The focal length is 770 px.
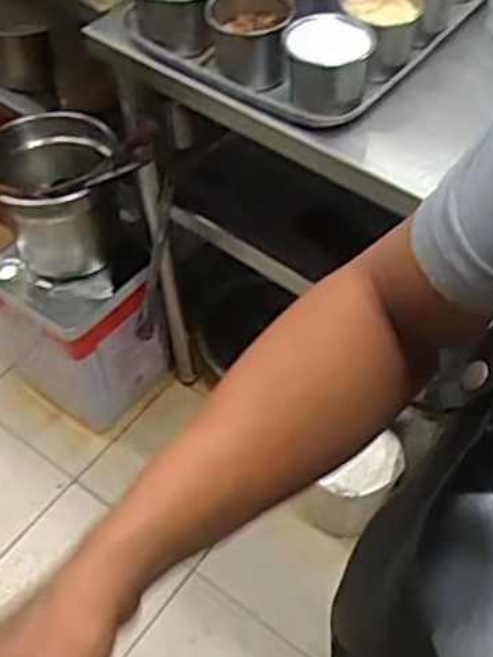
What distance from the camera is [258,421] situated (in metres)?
0.41

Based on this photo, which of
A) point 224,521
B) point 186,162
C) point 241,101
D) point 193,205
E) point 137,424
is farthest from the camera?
point 137,424

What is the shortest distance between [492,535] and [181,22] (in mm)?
801

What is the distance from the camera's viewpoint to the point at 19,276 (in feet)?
4.77

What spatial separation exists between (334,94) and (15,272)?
0.81m

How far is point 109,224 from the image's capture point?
1.36m

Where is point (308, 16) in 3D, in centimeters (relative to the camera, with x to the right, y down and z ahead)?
(7.3, -36.6, 88.4)

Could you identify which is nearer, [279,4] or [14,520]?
[279,4]

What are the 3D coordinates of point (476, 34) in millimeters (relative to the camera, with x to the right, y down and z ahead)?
(311, -399, 1007)

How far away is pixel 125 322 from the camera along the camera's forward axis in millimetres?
1438

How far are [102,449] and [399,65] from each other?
1.00 m

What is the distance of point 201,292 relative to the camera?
1623mm

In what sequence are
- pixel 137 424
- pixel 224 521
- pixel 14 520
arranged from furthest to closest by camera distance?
pixel 137 424 > pixel 14 520 > pixel 224 521

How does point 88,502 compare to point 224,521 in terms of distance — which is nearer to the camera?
point 224,521

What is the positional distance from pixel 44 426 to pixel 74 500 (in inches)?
6.38

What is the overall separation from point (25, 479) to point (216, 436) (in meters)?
1.21

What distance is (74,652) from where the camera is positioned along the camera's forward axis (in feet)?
1.18

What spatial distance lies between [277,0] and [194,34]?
0.11 meters

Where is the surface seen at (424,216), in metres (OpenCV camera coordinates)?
(0.093, -0.059, 0.395)

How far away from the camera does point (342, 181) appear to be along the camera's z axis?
2.898ft

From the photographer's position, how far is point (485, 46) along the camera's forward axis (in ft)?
3.29

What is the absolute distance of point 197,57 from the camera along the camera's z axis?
952 millimetres
